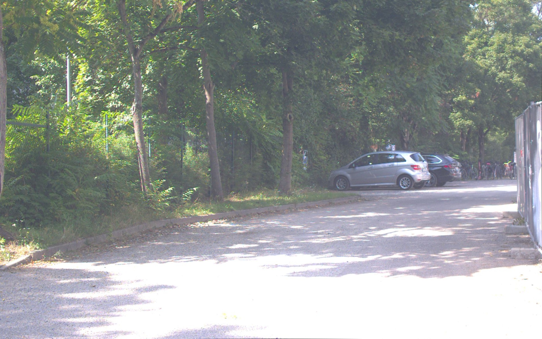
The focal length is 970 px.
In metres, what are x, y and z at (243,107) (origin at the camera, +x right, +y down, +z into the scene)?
(-0.90, -2.06, 34.00)

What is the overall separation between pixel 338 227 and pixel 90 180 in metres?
4.69

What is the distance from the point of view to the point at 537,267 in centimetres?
1199

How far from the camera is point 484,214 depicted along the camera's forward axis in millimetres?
20697

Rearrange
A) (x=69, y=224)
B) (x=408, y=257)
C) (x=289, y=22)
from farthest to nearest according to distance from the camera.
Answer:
(x=289, y=22)
(x=69, y=224)
(x=408, y=257)

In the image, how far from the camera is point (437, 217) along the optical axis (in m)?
20.3

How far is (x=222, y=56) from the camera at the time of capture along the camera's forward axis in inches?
875

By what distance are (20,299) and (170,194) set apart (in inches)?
366

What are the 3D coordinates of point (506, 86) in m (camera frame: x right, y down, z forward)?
(15.44, -5.12, 63.03)

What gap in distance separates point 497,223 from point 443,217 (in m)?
2.23

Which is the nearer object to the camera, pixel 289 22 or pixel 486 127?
pixel 289 22

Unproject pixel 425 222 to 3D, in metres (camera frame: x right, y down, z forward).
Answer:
(3.05, 1.09, 18.89)

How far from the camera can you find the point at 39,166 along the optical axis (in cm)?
1539

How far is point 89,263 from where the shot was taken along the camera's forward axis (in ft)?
42.7

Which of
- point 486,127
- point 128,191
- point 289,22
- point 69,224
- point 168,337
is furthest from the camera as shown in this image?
point 486,127

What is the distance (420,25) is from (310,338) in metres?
18.9

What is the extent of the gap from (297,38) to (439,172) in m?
17.6

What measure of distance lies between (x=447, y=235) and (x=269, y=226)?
12.4 ft

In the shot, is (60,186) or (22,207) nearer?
(22,207)

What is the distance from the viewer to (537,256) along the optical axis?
40.9 ft

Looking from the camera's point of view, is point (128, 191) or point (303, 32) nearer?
point (128, 191)

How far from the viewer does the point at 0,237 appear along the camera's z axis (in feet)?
42.2

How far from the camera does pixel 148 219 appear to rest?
17522 mm
